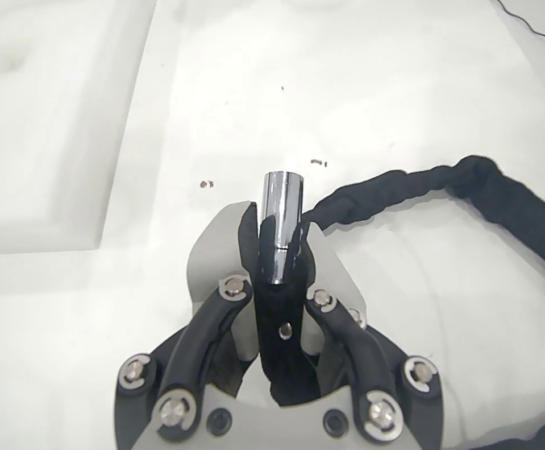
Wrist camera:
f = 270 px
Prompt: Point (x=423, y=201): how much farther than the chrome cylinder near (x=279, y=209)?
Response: 5.2cm

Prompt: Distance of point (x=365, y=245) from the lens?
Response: 16.8cm

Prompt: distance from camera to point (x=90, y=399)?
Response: 14.1cm

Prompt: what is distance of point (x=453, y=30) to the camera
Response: 24.7cm

